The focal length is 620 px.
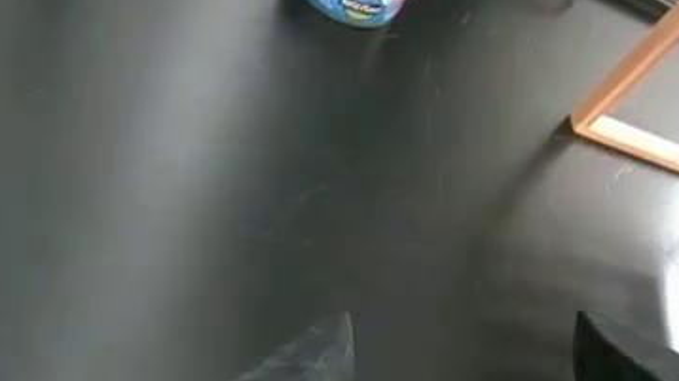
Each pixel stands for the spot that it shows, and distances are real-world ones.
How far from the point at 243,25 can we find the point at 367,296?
0.610 ft

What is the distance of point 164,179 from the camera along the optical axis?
31.6 centimetres

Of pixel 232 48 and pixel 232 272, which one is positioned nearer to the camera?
pixel 232 272

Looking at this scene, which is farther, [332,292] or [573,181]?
[573,181]

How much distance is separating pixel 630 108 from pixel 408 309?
0.995 feet

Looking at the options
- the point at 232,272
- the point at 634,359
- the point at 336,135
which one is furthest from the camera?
the point at 336,135

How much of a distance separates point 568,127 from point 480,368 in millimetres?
223

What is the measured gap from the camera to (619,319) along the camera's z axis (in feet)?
1.22

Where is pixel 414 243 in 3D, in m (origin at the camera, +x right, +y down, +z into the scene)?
(0.043, 0.030, 0.347)

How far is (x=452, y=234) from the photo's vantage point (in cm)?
36.0

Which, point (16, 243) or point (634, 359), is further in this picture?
point (16, 243)

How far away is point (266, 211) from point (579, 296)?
0.652 feet

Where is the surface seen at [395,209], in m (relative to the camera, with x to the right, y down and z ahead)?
(0.033, 0.011, 0.356)

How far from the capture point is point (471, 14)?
49.0 centimetres

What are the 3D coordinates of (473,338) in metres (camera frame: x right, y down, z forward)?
(0.072, 0.080, 0.325)

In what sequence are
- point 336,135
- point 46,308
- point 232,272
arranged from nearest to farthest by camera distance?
point 46,308 → point 232,272 → point 336,135

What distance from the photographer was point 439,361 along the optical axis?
0.31 meters

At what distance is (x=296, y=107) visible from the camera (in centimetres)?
37.3

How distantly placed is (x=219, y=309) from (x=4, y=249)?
0.09 m

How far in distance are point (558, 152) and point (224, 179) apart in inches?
9.59

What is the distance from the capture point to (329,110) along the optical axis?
0.38 m

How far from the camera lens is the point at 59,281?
272 mm

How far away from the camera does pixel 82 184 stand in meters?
0.30
